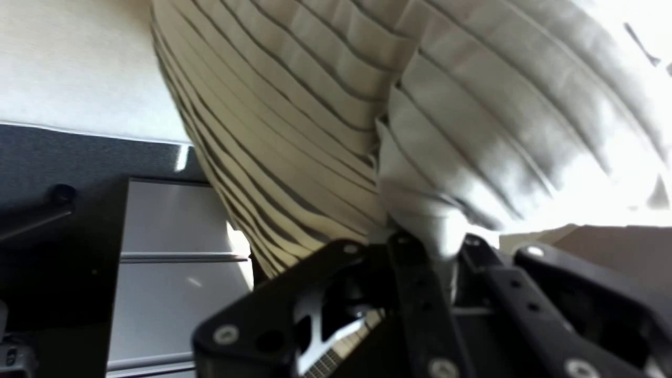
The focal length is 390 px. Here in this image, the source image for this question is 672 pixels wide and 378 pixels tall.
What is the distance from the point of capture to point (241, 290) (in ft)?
3.85

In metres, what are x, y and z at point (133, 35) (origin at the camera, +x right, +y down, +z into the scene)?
(-0.232, -0.174, 0.435)

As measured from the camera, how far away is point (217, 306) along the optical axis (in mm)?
1114

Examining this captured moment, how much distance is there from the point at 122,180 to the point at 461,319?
4.573 ft

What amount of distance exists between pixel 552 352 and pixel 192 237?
4.117ft

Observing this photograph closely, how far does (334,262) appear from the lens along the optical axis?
11.3 cm

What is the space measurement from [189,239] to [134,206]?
0.677 ft

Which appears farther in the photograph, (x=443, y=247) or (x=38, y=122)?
(x=38, y=122)

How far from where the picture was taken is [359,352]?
3.30 inches

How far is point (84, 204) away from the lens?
1295 millimetres

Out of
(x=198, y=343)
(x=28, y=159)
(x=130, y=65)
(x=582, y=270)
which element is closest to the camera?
(x=198, y=343)

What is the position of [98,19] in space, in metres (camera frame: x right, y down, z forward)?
(-0.255, -0.182, 0.410)

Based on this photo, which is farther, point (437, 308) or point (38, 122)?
point (38, 122)

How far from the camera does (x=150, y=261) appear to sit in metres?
1.12

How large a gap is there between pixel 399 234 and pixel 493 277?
0.04 metres

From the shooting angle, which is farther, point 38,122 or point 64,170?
point 64,170

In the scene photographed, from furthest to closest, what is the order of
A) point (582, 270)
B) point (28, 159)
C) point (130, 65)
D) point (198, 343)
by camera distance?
point (28, 159)
point (130, 65)
point (582, 270)
point (198, 343)

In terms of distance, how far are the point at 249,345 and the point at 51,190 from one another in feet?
4.70

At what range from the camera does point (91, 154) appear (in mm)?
1155

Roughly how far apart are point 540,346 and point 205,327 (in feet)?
0.23

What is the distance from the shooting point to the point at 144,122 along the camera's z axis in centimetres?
54.1

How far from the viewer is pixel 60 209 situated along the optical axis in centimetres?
125.8

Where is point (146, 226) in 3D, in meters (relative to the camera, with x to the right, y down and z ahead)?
(-0.595, 0.113, 1.189)
